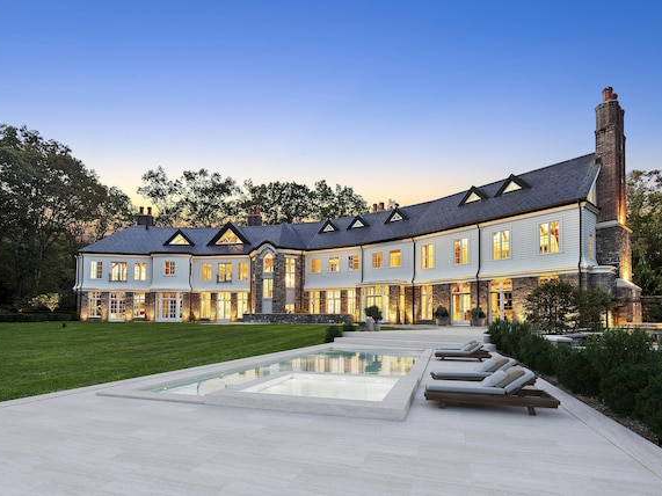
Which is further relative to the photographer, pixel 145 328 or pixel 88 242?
pixel 88 242

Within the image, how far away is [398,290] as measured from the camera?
2928cm

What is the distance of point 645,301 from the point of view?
2028cm

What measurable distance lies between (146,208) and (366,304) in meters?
24.8

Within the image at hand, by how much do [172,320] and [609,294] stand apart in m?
31.4

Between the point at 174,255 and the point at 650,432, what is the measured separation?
36.4 m

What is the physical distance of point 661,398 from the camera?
17.6 feet

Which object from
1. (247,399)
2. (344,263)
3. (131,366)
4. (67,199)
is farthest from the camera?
(67,199)

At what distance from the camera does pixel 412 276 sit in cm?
2898

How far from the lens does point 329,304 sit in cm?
3410

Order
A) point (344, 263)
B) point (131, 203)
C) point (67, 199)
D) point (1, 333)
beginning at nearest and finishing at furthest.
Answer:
point (1, 333) → point (344, 263) → point (67, 199) → point (131, 203)

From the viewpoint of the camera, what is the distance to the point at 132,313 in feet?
124

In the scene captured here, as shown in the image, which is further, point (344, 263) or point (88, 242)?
point (88, 242)

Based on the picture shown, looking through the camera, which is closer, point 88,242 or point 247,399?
point 247,399

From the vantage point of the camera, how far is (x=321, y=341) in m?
20.1

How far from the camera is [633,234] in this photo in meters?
35.0

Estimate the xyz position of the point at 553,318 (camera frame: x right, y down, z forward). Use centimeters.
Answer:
(910, 287, 1775)

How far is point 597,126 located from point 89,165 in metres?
48.0

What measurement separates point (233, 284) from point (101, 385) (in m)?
29.1

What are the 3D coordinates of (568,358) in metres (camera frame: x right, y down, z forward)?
(4.57, 2.13, 8.35)

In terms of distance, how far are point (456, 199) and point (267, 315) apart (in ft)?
50.8

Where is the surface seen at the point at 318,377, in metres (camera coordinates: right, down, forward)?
(-0.29, 2.98, 10.07)

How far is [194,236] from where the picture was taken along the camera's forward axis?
4050cm
